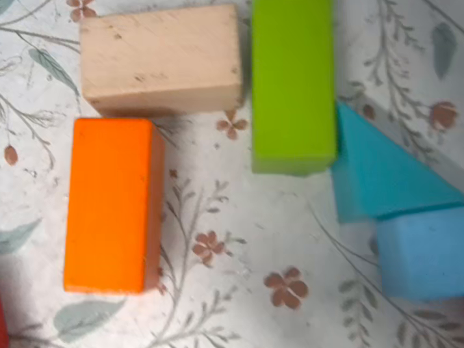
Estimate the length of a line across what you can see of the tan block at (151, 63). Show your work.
Physical span ≈ 6.0 cm
Edge pixels: (80, 69), (242, 56)
Span in pixels = √((242 − 80)² + (69 − 56)²) = 163 px
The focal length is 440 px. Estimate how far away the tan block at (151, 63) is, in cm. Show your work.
Depth = focal length × physical span / span in pixels = 440 × 6.0 / 163 = 16.2 cm
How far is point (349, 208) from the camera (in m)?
0.163
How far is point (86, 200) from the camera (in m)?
0.157
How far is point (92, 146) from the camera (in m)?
0.159
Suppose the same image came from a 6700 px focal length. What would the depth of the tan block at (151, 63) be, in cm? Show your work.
Depth = focal length × physical span / span in pixels = 6700 × 6.0 / 163 = 246.6 cm
